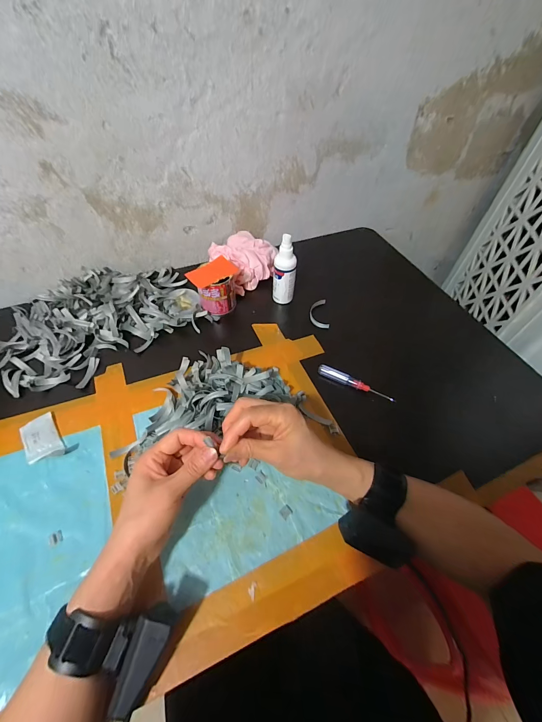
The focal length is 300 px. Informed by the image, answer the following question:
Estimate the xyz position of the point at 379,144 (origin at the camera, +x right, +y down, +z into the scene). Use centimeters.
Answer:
(22.3, -44.4, 60.6)

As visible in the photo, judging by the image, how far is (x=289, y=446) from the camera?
12.06 inches

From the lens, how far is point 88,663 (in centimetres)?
22.8

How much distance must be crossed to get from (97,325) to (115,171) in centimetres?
24.3

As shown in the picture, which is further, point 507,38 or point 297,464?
point 507,38

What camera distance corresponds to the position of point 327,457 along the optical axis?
12.32 inches

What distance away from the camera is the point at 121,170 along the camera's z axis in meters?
0.463

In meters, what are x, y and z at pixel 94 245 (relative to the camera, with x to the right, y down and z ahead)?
(-0.316, -0.207, 0.529)

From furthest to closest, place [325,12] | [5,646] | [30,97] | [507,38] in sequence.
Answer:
[507,38] → [325,12] → [30,97] → [5,646]

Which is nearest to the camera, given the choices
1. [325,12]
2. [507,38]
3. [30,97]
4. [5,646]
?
[5,646]

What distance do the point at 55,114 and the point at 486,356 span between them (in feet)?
2.583

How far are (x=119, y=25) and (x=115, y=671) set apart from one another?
2.188 ft

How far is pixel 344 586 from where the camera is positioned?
312mm

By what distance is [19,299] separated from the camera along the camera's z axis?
0.547 meters

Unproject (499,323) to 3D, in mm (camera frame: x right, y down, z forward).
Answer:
(524, -87, 677)

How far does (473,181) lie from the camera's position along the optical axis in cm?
78.3

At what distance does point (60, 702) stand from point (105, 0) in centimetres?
67.6

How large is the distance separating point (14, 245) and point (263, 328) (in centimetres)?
42.8

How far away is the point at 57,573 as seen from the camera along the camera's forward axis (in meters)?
0.308

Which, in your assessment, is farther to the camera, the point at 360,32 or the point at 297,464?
the point at 360,32

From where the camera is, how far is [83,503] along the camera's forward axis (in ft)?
1.149

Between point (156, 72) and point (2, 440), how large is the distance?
536 mm

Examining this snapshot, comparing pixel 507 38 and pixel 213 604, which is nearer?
pixel 213 604
